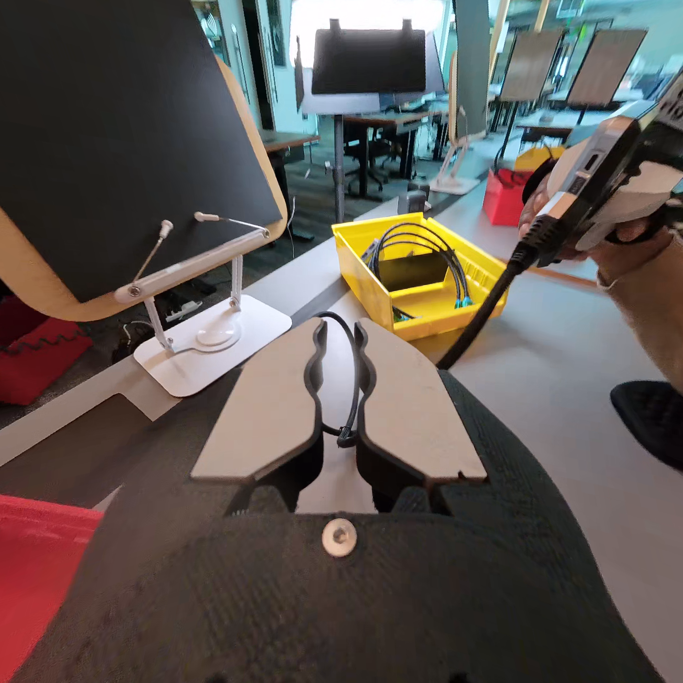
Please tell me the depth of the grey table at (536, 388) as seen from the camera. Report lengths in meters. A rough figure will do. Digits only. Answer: 0.41
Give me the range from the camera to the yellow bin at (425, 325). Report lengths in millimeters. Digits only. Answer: 445
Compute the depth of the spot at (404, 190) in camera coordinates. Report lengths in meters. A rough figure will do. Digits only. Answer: 3.60
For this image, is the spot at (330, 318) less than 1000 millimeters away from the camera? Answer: yes
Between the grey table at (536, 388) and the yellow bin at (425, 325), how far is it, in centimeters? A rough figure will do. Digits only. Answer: 18
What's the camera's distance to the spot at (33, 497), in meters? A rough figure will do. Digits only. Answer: 0.31
